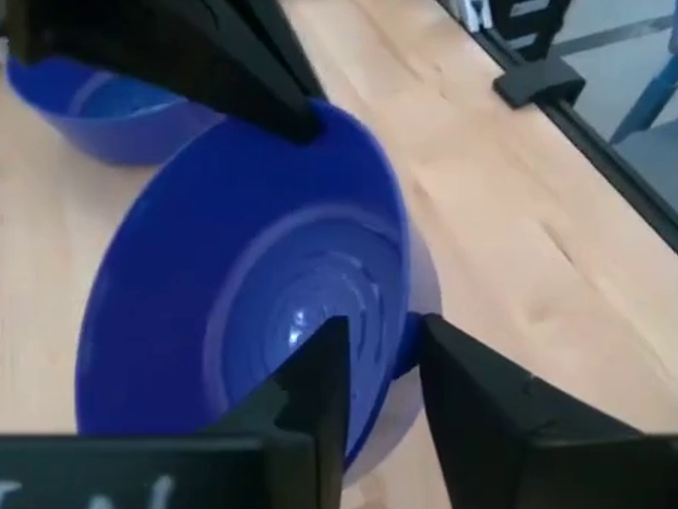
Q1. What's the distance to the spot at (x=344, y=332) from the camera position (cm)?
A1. 9.5 centimetres.

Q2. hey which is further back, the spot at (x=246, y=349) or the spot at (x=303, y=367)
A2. The spot at (x=246, y=349).

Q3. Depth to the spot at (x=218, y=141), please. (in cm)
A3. 16.0 centimetres.

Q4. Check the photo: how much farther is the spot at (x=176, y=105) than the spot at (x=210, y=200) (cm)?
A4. 7.8 centimetres.

